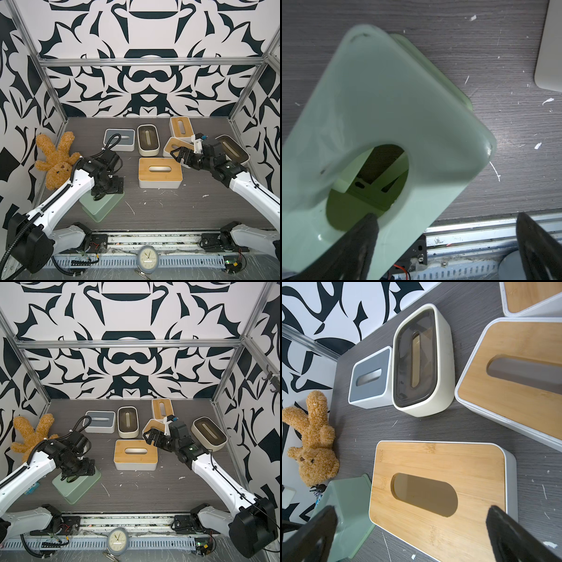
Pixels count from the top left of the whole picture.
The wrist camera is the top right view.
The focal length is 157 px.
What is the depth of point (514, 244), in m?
0.289
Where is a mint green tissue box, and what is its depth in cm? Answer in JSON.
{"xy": [384, 109], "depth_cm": 8.5}
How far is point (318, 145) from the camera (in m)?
0.088
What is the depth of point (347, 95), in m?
0.080
